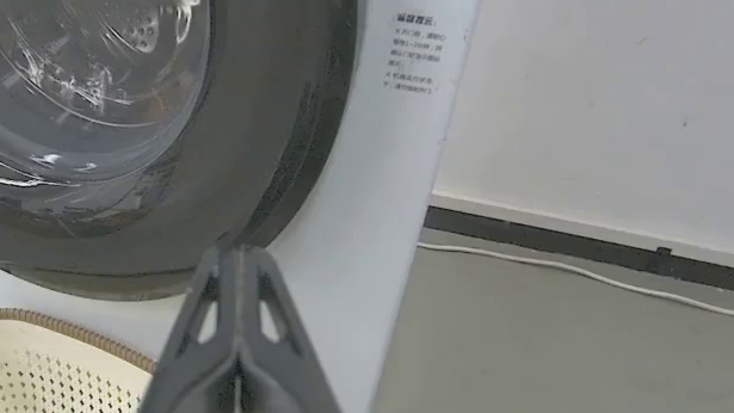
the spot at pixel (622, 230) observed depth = 40.0 inches.
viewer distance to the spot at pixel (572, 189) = 39.3 inches.
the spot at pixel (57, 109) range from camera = 18.6 inches.
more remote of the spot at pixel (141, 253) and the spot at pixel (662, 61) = The spot at pixel (662, 61).
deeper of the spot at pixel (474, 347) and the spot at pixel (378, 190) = The spot at pixel (474, 347).
